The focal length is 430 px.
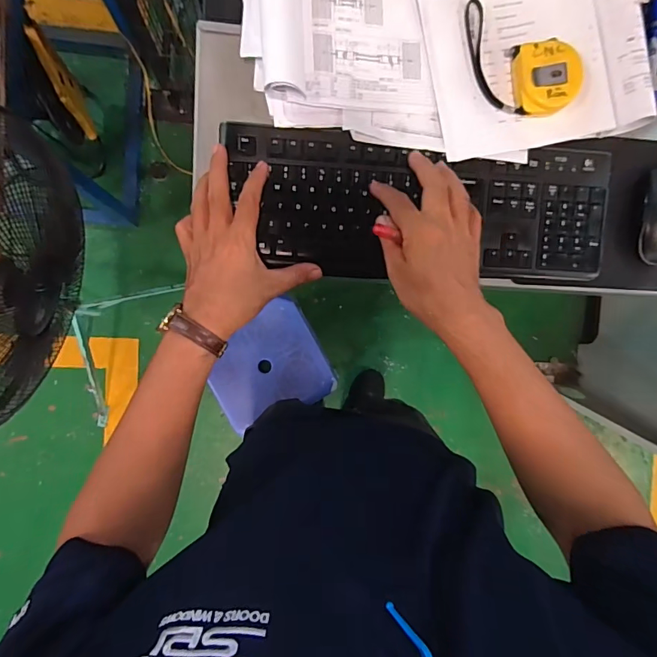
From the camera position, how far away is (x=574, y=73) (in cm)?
46.7

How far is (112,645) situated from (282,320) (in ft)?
2.643

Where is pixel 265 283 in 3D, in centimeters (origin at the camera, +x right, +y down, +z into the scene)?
(-6.5, -4.5, 45.0)

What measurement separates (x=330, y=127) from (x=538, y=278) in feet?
0.969

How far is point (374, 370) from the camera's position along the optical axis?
1.564 m

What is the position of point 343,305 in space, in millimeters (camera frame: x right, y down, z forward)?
(57, -82, 1594)

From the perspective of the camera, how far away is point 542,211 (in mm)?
506

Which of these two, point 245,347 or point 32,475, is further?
point 32,475

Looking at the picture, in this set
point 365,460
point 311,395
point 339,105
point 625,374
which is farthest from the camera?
point 625,374

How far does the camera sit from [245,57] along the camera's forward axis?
0.472m

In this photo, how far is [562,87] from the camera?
1.540ft

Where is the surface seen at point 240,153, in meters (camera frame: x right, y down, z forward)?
(-0.093, -0.185, 0.471)

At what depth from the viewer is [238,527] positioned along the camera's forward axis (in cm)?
31.4

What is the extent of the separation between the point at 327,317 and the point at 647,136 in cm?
114.5

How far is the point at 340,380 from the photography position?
60.46 inches

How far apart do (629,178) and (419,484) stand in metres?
0.469

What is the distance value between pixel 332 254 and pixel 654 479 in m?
1.889

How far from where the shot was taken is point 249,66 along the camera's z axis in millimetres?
492

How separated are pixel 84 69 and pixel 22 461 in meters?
1.413

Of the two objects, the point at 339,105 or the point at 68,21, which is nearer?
the point at 339,105

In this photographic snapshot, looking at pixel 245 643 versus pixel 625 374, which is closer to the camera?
pixel 245 643

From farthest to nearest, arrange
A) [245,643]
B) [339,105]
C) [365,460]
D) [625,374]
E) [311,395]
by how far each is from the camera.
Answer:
[625,374]
[311,395]
[339,105]
[365,460]
[245,643]

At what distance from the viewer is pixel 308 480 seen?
0.360m
